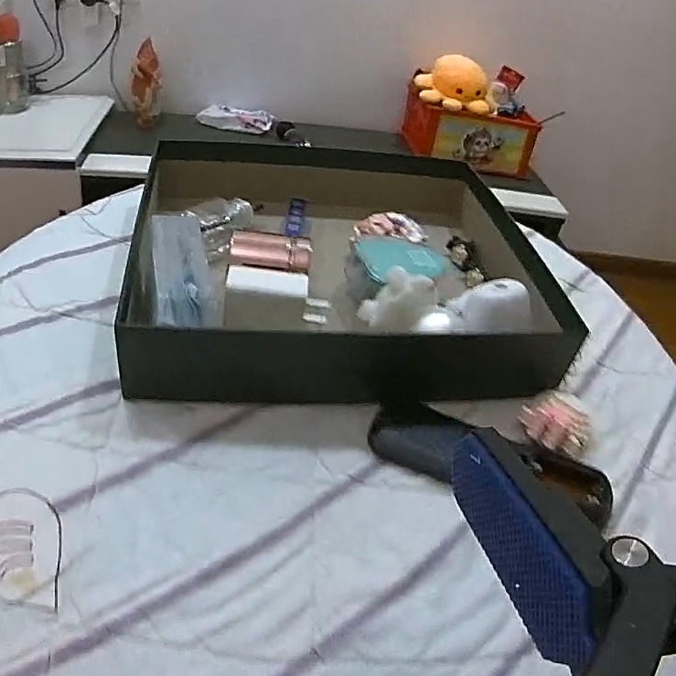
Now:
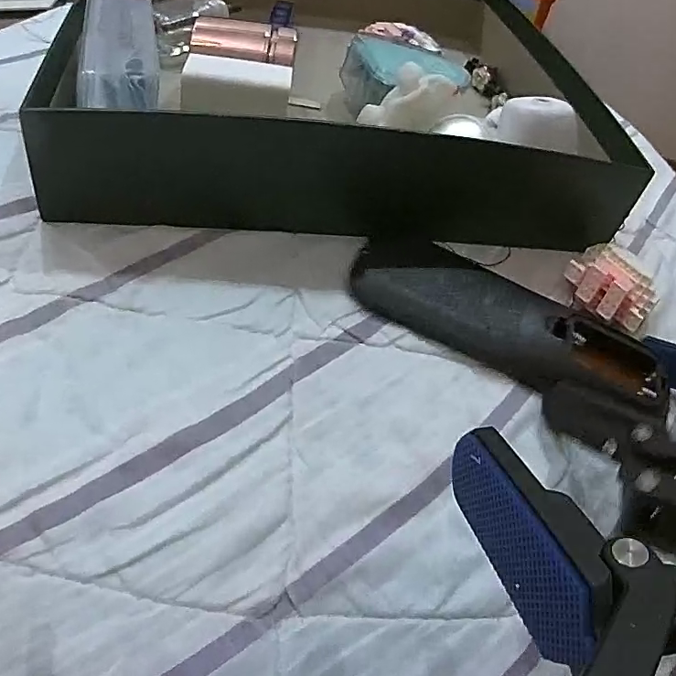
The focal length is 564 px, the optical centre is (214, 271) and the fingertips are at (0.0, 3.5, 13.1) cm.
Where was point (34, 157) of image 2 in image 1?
[122, 359]
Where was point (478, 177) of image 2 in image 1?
[450, 357]
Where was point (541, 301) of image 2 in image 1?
[505, 441]
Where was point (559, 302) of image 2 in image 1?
[517, 441]
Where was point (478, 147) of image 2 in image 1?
[446, 339]
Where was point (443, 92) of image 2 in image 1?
[421, 291]
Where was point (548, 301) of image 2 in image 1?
[509, 441]
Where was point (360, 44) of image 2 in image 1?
[358, 245]
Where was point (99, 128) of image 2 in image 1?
[170, 340]
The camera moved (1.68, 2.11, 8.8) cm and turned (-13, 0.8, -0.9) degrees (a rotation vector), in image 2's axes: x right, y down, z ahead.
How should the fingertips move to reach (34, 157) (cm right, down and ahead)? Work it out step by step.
Same point in image 1: (122, 359)
Lens distortion: too large to triangulate
Depth ≈ 20.4 cm
Right of the camera ≈ -6.9 cm
Down from the camera ≈ -4.3 cm
From the fingertips = (right, down, depth) - fingertips = (-6.9, -4.3, 20.4) - (0.0, 3.5, 13.1) = (-6.9, -7.8, 7.3) cm
Would closing now pinch that exact spot? no
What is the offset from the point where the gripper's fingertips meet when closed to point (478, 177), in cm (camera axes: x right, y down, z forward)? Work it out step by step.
Same point in image 1: (450, 357)
Lens distortion: too large to triangulate
Depth ≈ 20.8 cm
Right of the camera ≈ 10.7 cm
Down from the camera ≈ -3.8 cm
From the fingertips = (right, down, depth) - fingertips = (10.7, -3.8, 20.8) - (0.0, 3.5, 13.1) = (10.7, -7.3, 7.7) cm
Would closing now pinch that exact spot? no
